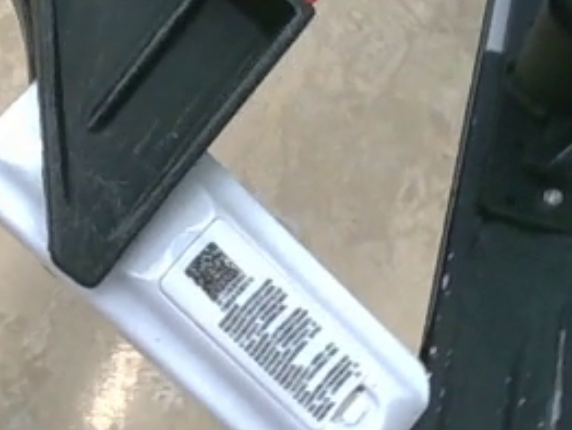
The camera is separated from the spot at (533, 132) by 50.7 cm.
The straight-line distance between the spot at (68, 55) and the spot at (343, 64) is 36.4 cm.
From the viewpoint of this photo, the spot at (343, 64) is 54.2 cm away.
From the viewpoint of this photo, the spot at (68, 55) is 19.2 cm away.
